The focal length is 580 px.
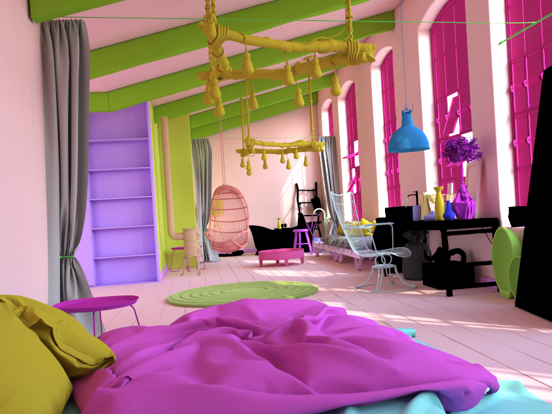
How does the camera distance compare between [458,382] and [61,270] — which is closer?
[458,382]

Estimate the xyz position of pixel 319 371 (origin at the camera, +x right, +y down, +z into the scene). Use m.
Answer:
(0.17, 0.66, 2.30)

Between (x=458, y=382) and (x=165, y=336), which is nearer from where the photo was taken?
(x=458, y=382)

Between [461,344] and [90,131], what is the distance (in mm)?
7389

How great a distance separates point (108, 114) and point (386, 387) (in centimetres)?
833

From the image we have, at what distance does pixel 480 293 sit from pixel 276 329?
4074 millimetres

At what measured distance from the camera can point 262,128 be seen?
15.3 metres

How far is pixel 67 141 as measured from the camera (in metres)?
4.94

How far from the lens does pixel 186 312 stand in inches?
246

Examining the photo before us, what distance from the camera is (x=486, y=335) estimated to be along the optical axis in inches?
170

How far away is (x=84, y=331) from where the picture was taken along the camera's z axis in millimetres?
2779

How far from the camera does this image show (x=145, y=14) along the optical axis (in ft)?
20.0

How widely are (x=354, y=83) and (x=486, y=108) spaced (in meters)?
6.23

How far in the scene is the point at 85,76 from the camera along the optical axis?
5.04 m

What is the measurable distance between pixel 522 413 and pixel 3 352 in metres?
2.25

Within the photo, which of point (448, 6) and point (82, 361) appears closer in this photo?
point (82, 361)

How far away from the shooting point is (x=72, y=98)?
16.3ft

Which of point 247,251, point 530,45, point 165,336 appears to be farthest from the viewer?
point 247,251

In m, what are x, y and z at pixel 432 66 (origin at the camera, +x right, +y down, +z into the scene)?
(2.27, -2.04, 8.38)

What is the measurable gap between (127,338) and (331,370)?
1178mm

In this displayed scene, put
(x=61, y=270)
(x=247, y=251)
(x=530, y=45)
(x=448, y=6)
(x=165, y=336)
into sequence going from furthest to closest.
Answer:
1. (x=247, y=251)
2. (x=448, y=6)
3. (x=530, y=45)
4. (x=61, y=270)
5. (x=165, y=336)

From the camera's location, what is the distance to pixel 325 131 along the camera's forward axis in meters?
15.0

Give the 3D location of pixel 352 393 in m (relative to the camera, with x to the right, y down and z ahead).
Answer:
(0.29, 0.72, 2.21)
